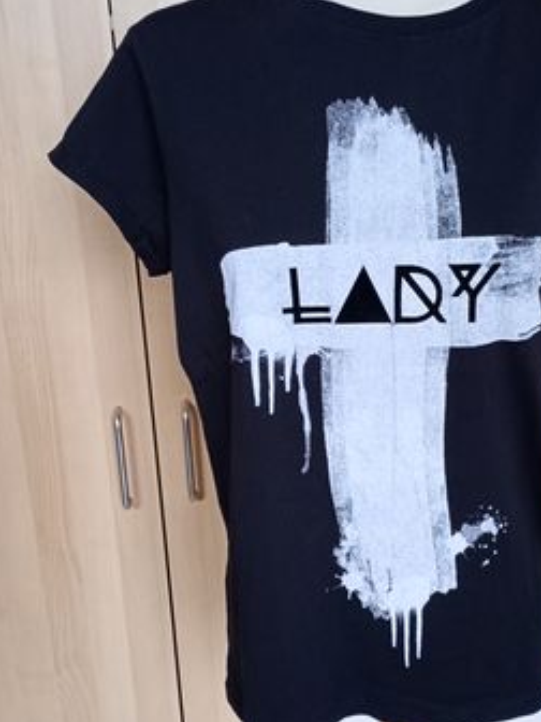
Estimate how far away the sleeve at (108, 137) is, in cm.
70.0
